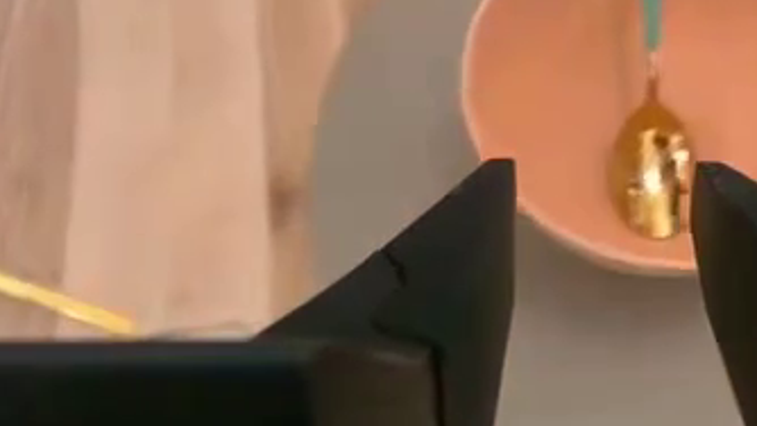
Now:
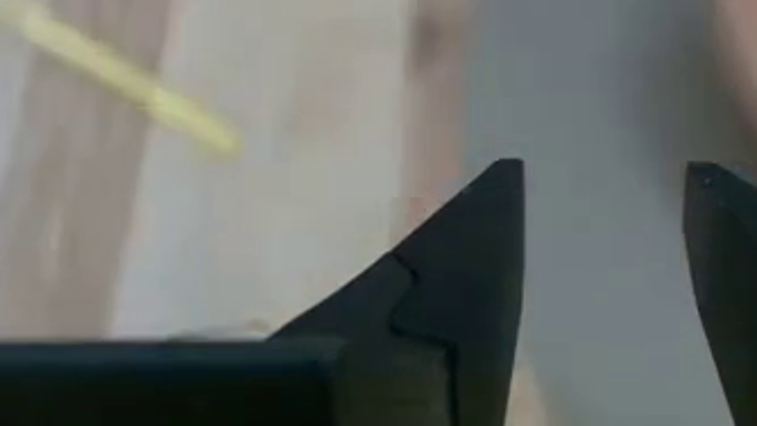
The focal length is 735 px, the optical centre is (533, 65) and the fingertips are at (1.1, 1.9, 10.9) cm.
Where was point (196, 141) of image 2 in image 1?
[99, 329]
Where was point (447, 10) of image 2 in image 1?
[296, 179]
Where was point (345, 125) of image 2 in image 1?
[222, 290]
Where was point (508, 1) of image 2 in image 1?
[344, 161]
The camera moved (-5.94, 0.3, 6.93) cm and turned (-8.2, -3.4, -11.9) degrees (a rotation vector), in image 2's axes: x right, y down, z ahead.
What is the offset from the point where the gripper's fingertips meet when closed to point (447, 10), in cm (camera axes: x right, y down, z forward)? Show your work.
In image 1: (296, 179)
Lens distortion: small
With the camera's turn undone = (296, 179) rotated by (8.2, 3.4, 11.9) degrees = (337, 27)
Shift in x = 337 - 447 = -110 px
Pixels from centre = 337 - 533 = -196 px
Depth = (focal length * move right - pixels from centre * move ahead) / shift = (735 * (-5.94) - (-196) * 6.93) / (-110) = (-4365.9 - (-1358.28)) / (-110) = -3007.62 / (-110) = 27.3 cm
Right of the camera = (x - centre x) * depth / focal length = (447 - 533) * 27.3 / 735 = -3.2 cm
Down from the camera = (y - centre y) * depth / focal length = (10 - 65) * 27.3 / 735 = -2.0 cm
From the fingertips = (right, down, depth) - fingertips = (-3.2, -2.0, 27.3) - (1.1, 1.9, 10.9) = (-4.3, -3.9, 16.4) cm
Between the fingers? no
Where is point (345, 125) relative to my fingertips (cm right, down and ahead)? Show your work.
In image 1: (222, 290)
Lens distortion: small
With the camera's turn undone = (222, 290) rotated by (8.2, 3.4, 11.9) degrees = (252, 116)
Shift in x = 252 - 345 = -93 px
Pixels from centre = 252 - 533 = -281 px
Depth = (focal length * move right - pixels from centre * move ahead) / shift = (735 * (-5.94) - (-281) * 6.93) / (-93) = (-4365.9 - (-1947.33)) / (-93) = -2418.57 / (-93) = 26.0 cm
Right of the camera = (x - centre x) * depth / focal length = (345 - 533) * 26.0 / 735 = -6.7 cm
Down from the camera = (y - centre y) * depth / focal length = (125 - 65) * 26.0 / 735 = 2.1 cm
From the fingertips = (right, down, depth) - fingertips = (-6.7, 2.1, 26.0) - (1.1, 1.9, 10.9) = (-7.8, 0.2, 15.1) cm
Between the fingers? no
